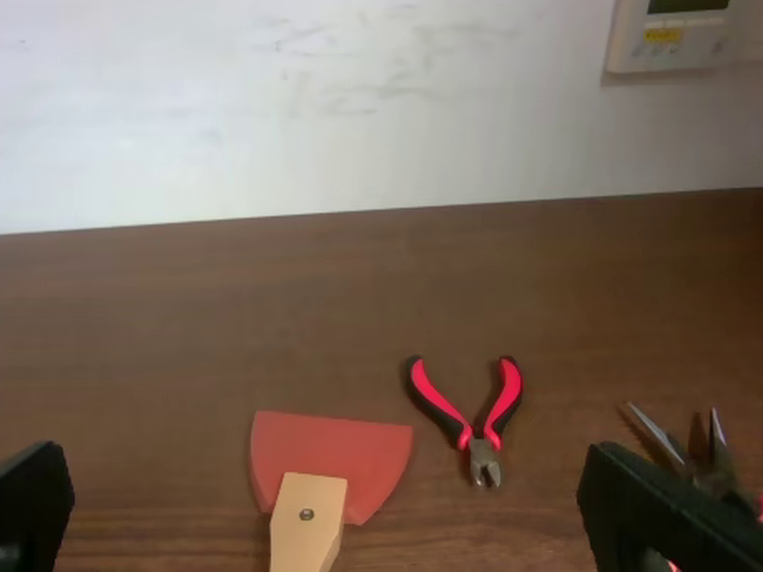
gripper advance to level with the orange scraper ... 16.1cm
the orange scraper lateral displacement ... 0.3cm to the right
